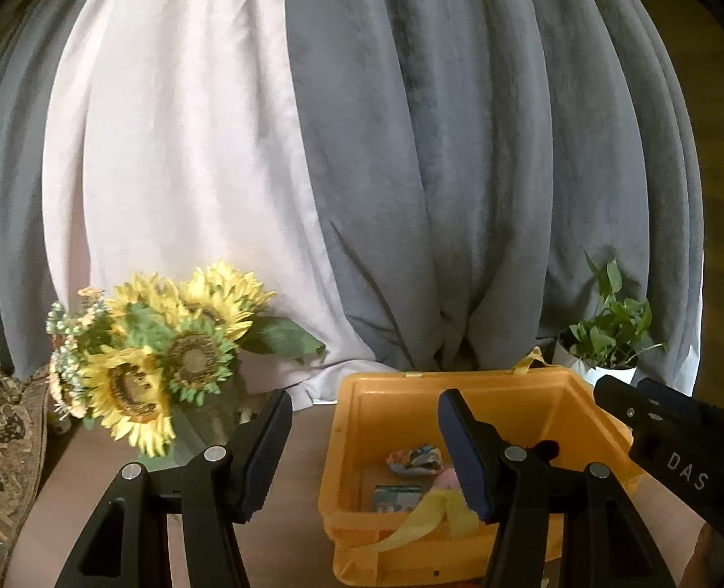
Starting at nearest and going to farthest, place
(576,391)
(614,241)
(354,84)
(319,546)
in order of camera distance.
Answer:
(319,546) → (576,391) → (354,84) → (614,241)

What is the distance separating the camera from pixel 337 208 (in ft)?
1.37

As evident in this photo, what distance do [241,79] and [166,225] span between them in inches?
8.33

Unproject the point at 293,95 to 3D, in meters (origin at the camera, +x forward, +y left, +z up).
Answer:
(0.373, 0.101, 0.295)

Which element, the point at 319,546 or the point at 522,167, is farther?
the point at 522,167

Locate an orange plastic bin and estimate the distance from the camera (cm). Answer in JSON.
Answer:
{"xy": [498, 392], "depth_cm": 31.1}

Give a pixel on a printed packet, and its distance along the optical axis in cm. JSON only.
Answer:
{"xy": [397, 498], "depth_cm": 26.6}

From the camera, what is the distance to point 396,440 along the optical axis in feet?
1.09

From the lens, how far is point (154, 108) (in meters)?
0.28

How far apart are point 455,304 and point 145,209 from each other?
462 mm

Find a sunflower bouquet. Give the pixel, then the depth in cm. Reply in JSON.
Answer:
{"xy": [155, 362], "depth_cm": 18.5}

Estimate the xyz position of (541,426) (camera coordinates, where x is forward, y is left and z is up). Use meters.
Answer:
(0.321, -0.235, -0.169)

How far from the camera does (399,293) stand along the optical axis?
16.49 inches

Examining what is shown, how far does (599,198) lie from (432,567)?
520mm

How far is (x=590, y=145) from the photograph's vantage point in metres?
0.32

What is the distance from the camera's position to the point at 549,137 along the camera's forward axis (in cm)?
30.2

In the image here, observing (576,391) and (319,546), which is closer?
(319,546)

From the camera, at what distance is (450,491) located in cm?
15.4

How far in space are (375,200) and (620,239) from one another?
0.38 metres

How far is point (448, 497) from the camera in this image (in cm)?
15.1

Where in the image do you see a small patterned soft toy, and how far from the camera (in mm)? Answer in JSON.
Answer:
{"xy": [416, 460], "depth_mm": 309}
